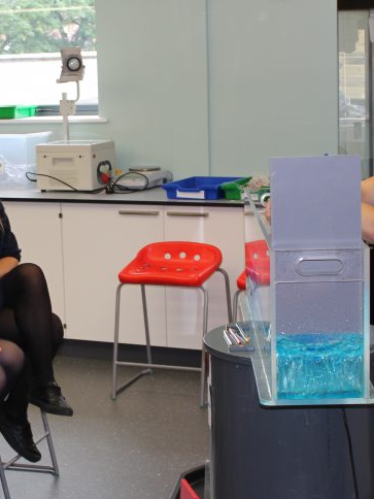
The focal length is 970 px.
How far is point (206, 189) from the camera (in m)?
4.730
